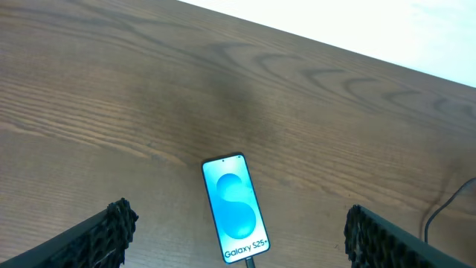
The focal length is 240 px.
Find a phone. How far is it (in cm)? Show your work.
Location: (242, 234)
Endpoints: (212, 212), (257, 201)
Span in the image = sqrt((257 - 212)**2 + (212 - 201)**2) = 46 px
Physical span ~ 7.4 cm
Distance = focal length * physical span / span in the image = 240 * 7.4 / 46 = 38.6 cm
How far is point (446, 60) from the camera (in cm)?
55.8
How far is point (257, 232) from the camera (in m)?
0.38
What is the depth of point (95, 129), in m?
0.39
